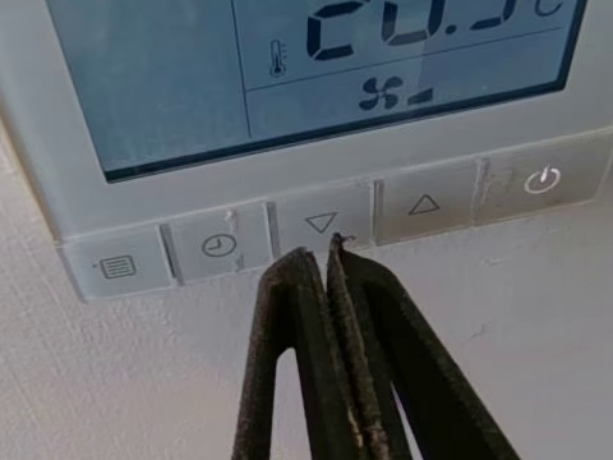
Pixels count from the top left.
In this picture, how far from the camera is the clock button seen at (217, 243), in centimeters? 11.9 centimeters
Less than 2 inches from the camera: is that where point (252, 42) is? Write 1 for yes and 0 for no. 0
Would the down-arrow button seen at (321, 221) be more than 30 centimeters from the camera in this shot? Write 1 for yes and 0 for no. 0
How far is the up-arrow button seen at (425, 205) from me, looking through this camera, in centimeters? 12.3 centimeters
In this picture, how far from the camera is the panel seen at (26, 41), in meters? 0.095 meters
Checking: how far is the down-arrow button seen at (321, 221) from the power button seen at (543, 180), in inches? 1.3 inches
